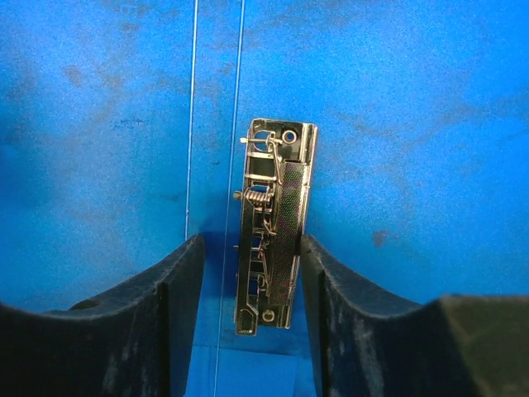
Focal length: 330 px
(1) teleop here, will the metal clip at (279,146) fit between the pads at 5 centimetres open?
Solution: Yes
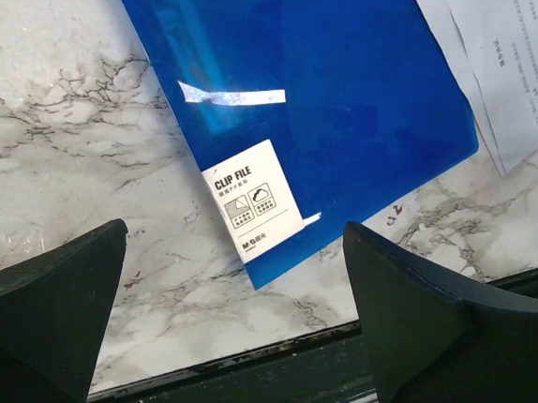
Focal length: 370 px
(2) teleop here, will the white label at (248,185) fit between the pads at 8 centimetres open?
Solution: Yes
